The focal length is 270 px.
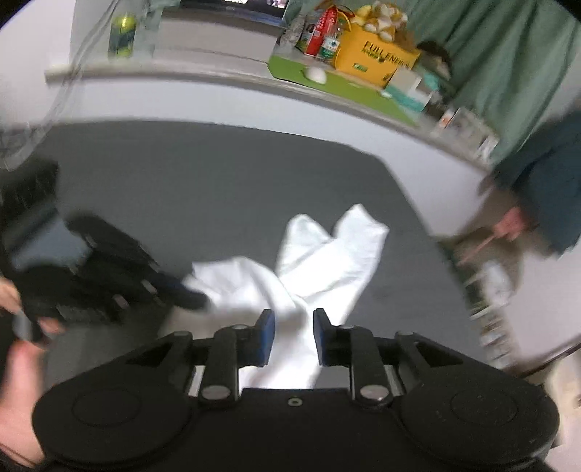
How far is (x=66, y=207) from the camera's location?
0.314 meters

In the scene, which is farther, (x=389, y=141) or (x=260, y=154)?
(x=389, y=141)

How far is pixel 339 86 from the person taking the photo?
651 millimetres

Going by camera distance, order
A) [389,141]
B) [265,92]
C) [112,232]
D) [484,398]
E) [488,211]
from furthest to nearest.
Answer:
1. [488,211]
2. [389,141]
3. [265,92]
4. [112,232]
5. [484,398]

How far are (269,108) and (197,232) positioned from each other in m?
0.383

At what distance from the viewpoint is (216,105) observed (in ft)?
1.779

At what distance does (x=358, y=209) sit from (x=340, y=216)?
57mm

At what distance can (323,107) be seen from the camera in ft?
2.027

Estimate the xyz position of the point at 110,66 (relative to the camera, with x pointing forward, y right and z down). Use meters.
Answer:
(0.364, -0.386, -0.383)

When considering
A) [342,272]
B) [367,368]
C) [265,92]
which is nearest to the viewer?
[367,368]

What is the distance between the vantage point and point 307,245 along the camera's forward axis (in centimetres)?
44.1

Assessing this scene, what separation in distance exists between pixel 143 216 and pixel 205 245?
0.111 m

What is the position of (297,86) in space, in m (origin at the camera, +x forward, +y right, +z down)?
(0.538, 0.007, -0.374)

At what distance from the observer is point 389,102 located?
789 millimetres

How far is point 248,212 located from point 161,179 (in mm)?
169

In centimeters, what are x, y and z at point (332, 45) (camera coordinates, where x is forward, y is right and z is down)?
(82.3, 14.7, -79.5)

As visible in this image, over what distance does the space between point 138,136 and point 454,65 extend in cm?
151.5

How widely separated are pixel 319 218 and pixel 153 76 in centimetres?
47.7

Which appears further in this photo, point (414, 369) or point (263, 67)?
point (263, 67)

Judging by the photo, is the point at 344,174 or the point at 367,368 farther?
the point at 344,174

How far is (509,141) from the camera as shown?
869 mm

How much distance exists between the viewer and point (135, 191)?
0.385 metres

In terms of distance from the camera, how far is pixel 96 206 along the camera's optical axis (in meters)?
0.338
